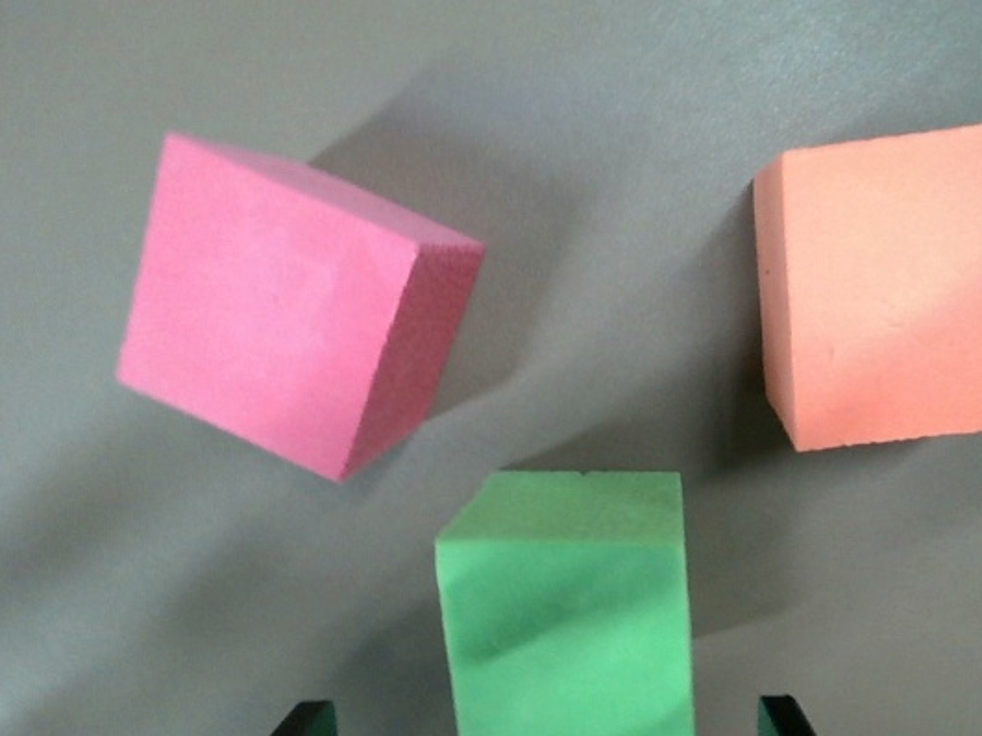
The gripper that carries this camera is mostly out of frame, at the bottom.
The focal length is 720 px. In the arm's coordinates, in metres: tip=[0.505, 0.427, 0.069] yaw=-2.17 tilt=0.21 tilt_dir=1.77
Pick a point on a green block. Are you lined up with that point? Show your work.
Green block: pixel (570, 620)
Where the gripper would land: (558, 678)
Offset right in the image: about 0.003 m
Offset up in the image: about 0.015 m
Image right, in the arm's axes = (cos(yaw), sin(yaw)) = (cos(-2.17), sin(-2.17)) = (-0.564, -0.826)
Image up, in the arm's axes = (-sin(yaw), cos(yaw)) = (0.826, -0.564)
Move = offset right * image right + offset up * image up = 0.003 * (-0.564, -0.826) + 0.015 * (0.826, -0.564) = (0.011, -0.011) m
New position = tip + move = (0.505, 0.427) + (0.011, -0.011) = (0.516, 0.416) m
Distance to move = sqrt(0.011^2 + (-0.011)^2) = 0.016 m
Lined up (within 0.02 m)? 0.016 < 0.02, so yes
